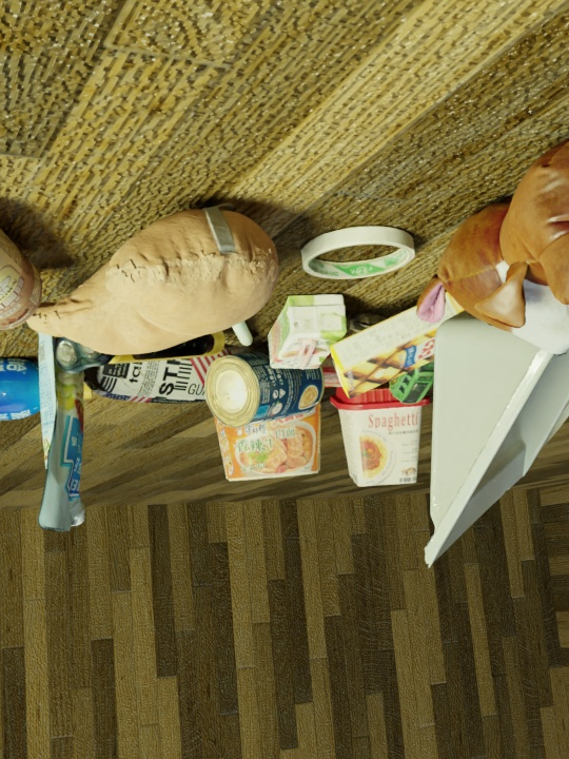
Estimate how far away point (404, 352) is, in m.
0.88
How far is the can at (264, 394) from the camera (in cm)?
100.6
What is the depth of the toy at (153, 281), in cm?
69.0
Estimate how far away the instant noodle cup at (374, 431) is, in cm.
123.0
